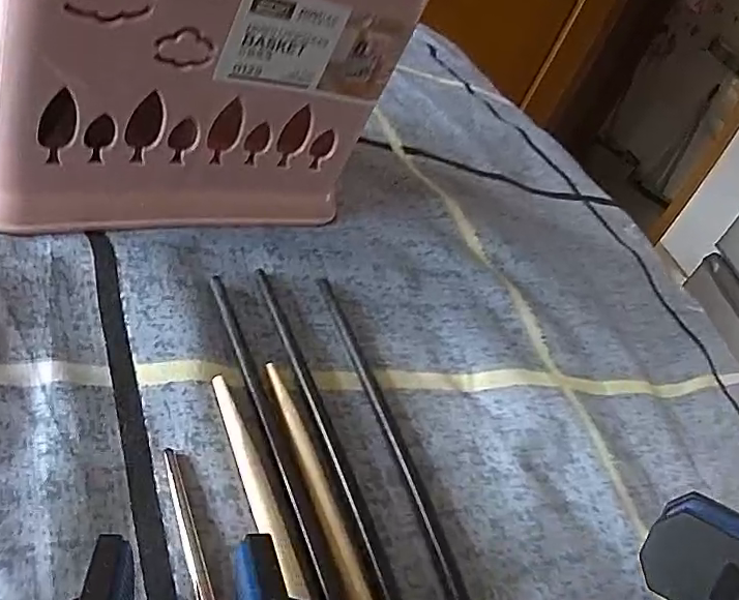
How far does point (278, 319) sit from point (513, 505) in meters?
0.093

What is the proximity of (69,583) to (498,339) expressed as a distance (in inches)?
7.04

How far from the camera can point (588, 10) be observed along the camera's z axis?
165.6 cm

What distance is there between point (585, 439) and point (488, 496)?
6.3cm

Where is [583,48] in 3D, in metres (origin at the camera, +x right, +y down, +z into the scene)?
(0.682, -0.757, 1.750)

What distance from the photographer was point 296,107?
0.692 ft

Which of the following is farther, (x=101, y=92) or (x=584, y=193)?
(x=584, y=193)

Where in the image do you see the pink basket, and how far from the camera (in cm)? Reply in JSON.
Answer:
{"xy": [178, 80], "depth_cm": 17.8}

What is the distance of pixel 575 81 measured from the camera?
1837 millimetres

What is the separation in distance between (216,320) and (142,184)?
5.4 centimetres

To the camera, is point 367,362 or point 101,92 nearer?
point 101,92

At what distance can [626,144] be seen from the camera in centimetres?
345.5

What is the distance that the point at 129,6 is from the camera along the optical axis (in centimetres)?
15.2

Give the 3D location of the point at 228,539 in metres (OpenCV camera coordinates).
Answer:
(-0.031, 0.055, 0.135)

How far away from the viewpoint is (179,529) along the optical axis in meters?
0.131

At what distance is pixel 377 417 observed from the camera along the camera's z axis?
0.615 feet

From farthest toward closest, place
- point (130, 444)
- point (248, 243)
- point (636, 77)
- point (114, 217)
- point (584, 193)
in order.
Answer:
point (636, 77)
point (584, 193)
point (248, 243)
point (114, 217)
point (130, 444)

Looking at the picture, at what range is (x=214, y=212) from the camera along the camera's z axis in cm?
22.0
